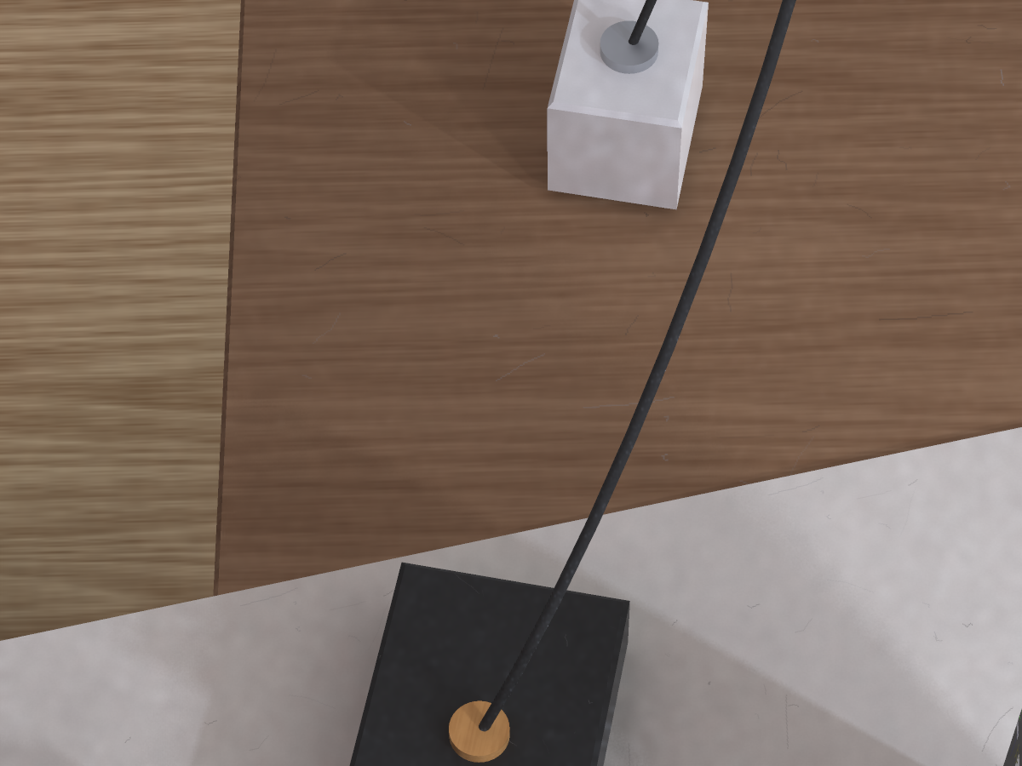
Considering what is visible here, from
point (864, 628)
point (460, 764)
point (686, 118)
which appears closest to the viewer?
point (460, 764)

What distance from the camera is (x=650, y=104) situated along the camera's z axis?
1059 mm

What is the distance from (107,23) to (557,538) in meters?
1.299

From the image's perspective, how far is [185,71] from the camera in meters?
2.190

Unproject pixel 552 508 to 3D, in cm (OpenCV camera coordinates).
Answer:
(1.6, 4.7, 102.8)

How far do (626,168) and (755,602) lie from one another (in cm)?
19.0

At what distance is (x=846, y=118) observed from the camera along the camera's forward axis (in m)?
1.129

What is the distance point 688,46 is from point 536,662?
0.884 feet

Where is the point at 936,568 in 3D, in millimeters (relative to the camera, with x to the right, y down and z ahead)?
(158, 69, 1008)

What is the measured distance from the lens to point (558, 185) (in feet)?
3.610

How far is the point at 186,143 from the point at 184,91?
5.3 cm

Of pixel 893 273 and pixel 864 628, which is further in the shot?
pixel 893 273

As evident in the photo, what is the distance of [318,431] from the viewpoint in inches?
41.26

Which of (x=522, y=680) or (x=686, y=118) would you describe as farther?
(x=686, y=118)

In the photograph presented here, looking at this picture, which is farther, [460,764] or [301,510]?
[301,510]

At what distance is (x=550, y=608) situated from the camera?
0.883m

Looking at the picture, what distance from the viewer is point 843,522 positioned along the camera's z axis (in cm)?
102.0

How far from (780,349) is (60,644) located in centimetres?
30.0

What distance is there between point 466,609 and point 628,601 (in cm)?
5.7

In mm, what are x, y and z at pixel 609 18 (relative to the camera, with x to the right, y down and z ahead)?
(39, -145, 1083)

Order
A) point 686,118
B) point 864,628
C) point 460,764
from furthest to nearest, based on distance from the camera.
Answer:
point 686,118
point 864,628
point 460,764

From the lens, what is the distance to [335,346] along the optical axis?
42.10 inches

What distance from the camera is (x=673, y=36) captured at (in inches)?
42.42
